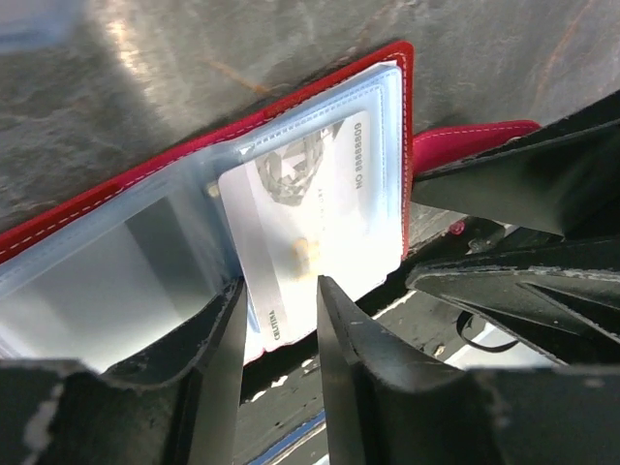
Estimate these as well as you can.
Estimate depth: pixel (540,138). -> I'd estimate 15.9 centimetres.
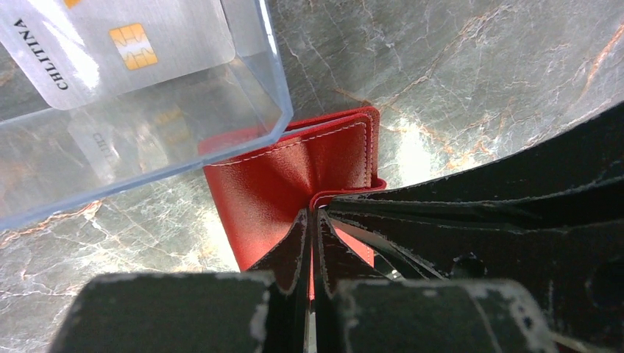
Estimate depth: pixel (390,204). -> I'd estimate 11.4 centimetres.
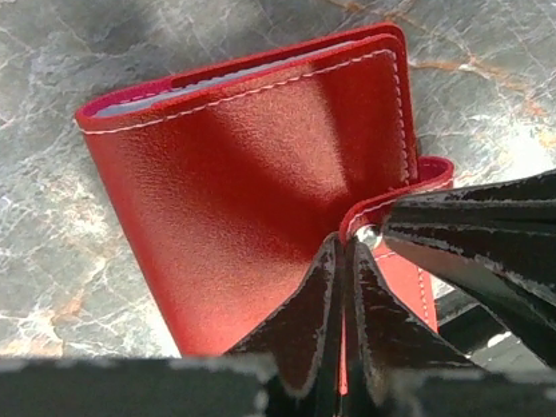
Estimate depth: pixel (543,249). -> I'd estimate 9.6 centimetres.
